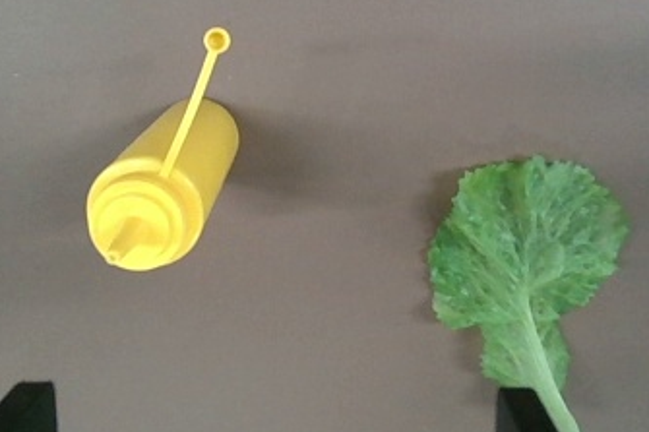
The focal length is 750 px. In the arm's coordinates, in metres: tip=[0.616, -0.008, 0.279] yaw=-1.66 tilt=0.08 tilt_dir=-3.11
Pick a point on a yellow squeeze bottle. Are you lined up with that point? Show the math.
Yellow squeeze bottle: at (148, 204)
Spot straight below the gripper: (304, 140)
Gap right in the picture ≈ -0.058 m
Gap up in the picture ≈ 0.007 m (measured parallel to the ground, though from here the point appears below the landing spot)
Picture right, in the arm's axes = (cos(yaw), sin(yaw)) = (cos(-1.66), sin(-1.66)) = (-0.089, -0.996)
Picture up, in the arm's axes = (-sin(yaw), cos(yaw)) = (0.996, -0.089)
Move = gap right * picture right + gap up * picture up = -0.058 * (-0.089, -0.996) + 0.007 * (0.996, -0.089) = (0.012, 0.057) m
Target = tip + move = (0.616, -0.008) + (0.012, 0.057) = (0.628, 0.049) m
Length of the move = sqrt(0.012^2 + 0.057^2) = 0.058 m
Lined up (within 0.02 m)? 0.058 >= 0.02, so no
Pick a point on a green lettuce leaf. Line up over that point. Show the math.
Green lettuce leaf: at (527, 243)
Spot straight below the gripper: (304, 140)
Gap right in the picture ≈ 0.130 m
Gap up in the picture ≈ -0.060 m
Picture right, in the arm's axes = (cos(yaw), sin(yaw)) = (cos(-1.66), sin(-1.66)) = (-0.089, -0.996)
Picture up, in the arm's axes = (-sin(yaw), cos(yaw)) = (0.996, -0.089)
Move = gap right * picture right + gap up * picture up = 0.130 * (-0.089, -0.996) + (-0.060) * (0.996, -0.089) = (-0.071, -0.124) m
Target = tip + move = (0.616, -0.008) + (-0.071, -0.124) = (0.545, -0.132) m
Length of the move = sqrt((-0.071)^2 + (-0.124)^2) = 0.143 m
Lined up to begin with (within 0.02 m)? 0.143 >= 0.02, so no
